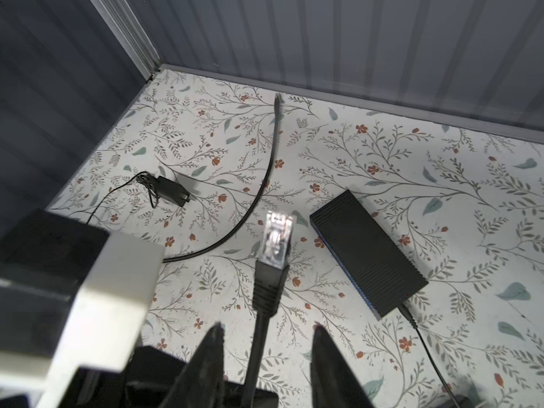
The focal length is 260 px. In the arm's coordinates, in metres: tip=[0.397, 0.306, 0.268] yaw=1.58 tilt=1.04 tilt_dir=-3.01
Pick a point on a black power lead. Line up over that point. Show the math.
Black power lead: at (405, 311)
Spot straight below the gripper: (311, 357)
Error right in the image ~ 0.108 m
Error up in the image ~ 0.039 m
Image right, in the arm's axes = (cos(yaw), sin(yaw)) = (cos(1.58), sin(1.58)) = (-0.009, 1.000)
Image up, in the arm's axes = (-sin(yaw), cos(yaw)) = (-1.000, -0.009)
Move = error right * image right + error up * image up = 0.108 * (-0.009, 1.000) + 0.039 * (-1.000, -0.009) = (-0.040, 0.108) m
Goal = tip + move = (0.397, 0.306) + (-0.040, 0.108) = (0.357, 0.414) m
Distance to move = sqrt((-0.040)**2 + 0.108**2) = 0.115 m
Lined up before moving (within 0.02 m)? 0.115 >= 0.02, so no
